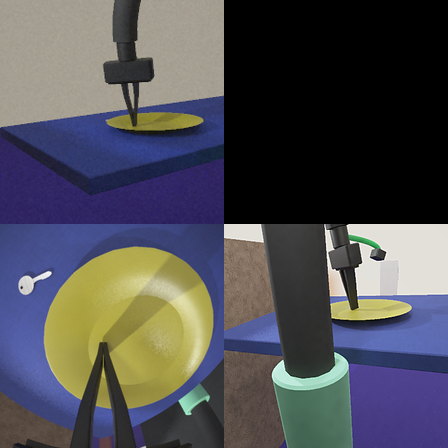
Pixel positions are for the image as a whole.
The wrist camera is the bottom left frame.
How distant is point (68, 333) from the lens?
128 mm

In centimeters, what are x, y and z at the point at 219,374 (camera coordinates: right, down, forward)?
(49.9, 18.2, 38.9)

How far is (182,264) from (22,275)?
18.5 centimetres

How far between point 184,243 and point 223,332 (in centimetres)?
18.5

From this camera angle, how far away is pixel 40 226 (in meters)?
0.080

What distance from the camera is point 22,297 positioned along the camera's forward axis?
114 millimetres

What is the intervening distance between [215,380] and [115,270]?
0.615 meters

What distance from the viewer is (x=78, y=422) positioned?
64 millimetres

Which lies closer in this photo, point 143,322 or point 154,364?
point 143,322

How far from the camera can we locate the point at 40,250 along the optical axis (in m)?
0.095

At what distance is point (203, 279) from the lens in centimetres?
12.9

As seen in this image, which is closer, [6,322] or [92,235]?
[92,235]

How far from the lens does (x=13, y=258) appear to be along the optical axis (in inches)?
3.56

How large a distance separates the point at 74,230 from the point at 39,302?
0.092 meters

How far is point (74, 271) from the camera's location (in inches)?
4.41

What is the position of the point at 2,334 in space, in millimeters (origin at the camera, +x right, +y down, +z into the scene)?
(-162, 0, 129)

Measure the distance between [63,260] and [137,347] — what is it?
0.448 ft

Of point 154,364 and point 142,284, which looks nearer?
point 142,284

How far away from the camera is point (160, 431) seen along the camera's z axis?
429mm

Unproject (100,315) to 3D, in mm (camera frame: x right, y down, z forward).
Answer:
(-12, -23, 132)

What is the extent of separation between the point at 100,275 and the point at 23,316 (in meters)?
0.109
